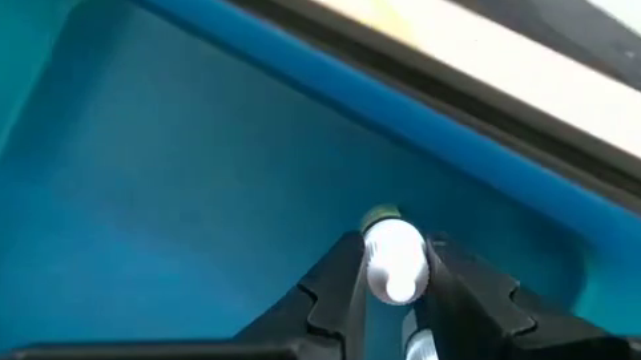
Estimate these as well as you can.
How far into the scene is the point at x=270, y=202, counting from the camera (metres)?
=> 0.169 m
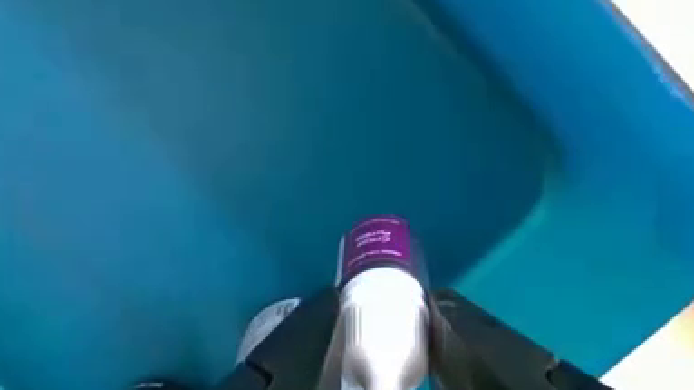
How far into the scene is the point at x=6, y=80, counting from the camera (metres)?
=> 0.161 m
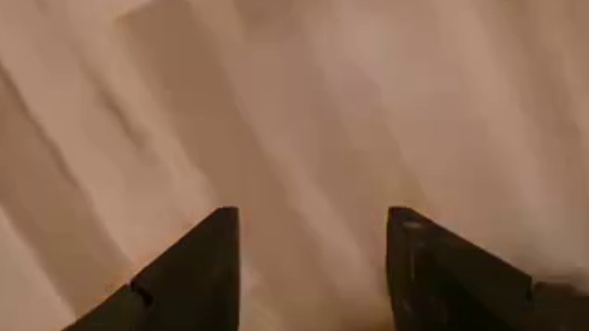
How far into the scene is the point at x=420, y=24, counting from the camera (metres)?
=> 0.225 m
